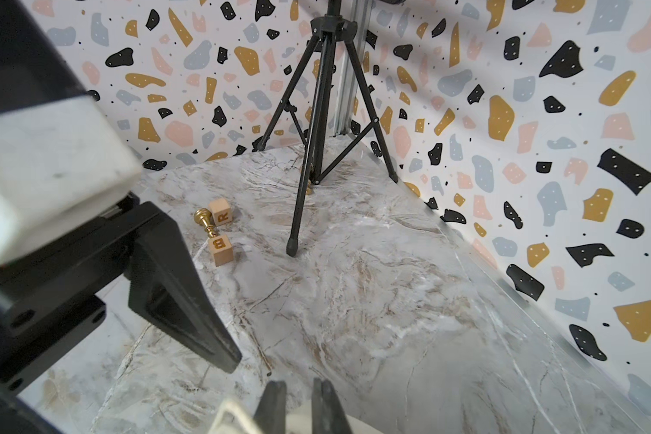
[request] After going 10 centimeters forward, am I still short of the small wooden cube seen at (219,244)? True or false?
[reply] true
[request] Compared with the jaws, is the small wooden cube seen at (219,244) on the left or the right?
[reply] left
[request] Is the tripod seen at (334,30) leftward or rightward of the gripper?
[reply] right
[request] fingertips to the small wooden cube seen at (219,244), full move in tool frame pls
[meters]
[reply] left: 0.126 meters, down: 0.125 meters, forward: 0.321 meters
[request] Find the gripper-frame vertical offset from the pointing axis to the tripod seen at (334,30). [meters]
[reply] up: 0.141 meters
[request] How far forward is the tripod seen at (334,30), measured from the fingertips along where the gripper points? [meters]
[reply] 0.420 meters
